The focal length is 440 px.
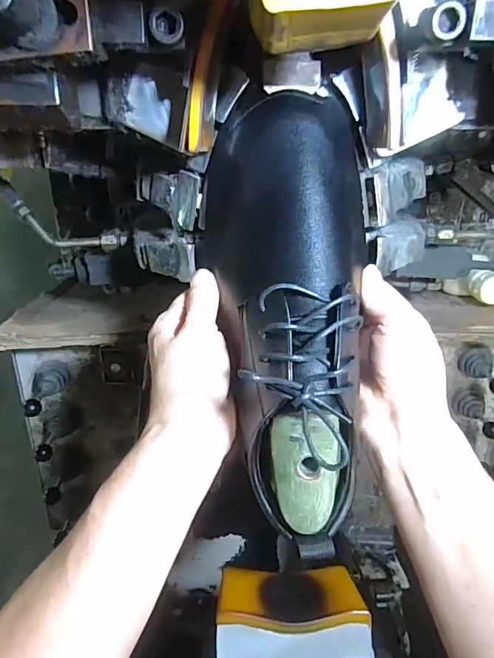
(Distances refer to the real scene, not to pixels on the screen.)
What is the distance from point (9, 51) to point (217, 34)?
11.6 centimetres

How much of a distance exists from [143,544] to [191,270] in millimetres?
193

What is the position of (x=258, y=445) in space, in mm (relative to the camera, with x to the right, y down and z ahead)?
(7, 72, 273)

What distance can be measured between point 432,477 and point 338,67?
0.272 m

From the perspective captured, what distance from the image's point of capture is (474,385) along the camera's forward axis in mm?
614

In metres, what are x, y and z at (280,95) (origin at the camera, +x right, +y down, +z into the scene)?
(0.022, -0.156, 0.297)

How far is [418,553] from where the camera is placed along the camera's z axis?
28.6 centimetres

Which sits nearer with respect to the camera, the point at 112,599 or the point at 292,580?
the point at 112,599

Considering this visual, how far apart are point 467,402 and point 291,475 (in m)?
0.434

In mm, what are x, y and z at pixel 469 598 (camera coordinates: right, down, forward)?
(134, 163, 268)

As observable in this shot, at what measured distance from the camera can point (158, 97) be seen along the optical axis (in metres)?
0.289

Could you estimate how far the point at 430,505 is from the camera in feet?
0.909

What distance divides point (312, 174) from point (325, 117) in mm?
52

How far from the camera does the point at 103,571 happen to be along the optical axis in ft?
0.879

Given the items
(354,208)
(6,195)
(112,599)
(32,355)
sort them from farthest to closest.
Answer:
(32,355) > (6,195) > (354,208) > (112,599)

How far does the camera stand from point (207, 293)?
0.319 m

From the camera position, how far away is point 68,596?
0.847 feet

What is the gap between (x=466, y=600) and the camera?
269 mm

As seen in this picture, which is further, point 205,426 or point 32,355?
point 32,355

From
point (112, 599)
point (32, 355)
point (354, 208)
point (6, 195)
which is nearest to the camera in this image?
point (112, 599)

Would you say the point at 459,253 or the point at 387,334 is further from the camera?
the point at 459,253

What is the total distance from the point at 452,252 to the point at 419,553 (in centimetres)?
30.8

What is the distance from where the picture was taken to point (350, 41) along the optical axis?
20.6 centimetres
